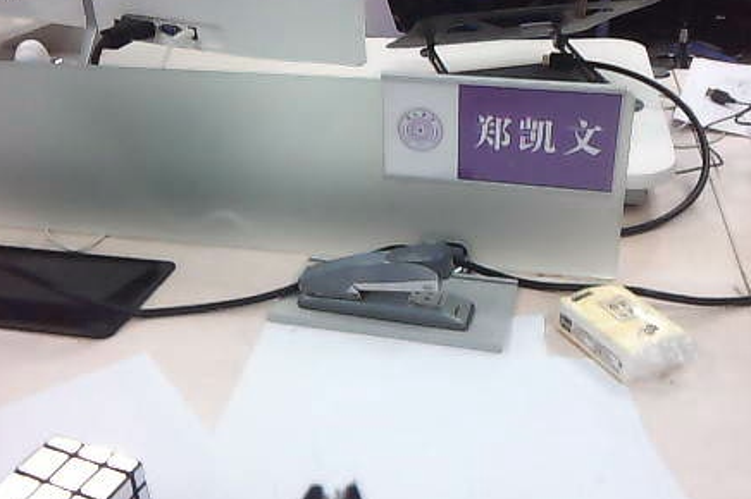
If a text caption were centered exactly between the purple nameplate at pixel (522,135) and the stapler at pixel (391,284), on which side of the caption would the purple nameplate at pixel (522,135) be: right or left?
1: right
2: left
1
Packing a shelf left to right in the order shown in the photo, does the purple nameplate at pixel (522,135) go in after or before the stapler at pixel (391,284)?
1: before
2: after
2
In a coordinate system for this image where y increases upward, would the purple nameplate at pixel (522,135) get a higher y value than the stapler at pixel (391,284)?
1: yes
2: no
1
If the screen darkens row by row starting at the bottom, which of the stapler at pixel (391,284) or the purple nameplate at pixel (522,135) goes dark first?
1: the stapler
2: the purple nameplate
1
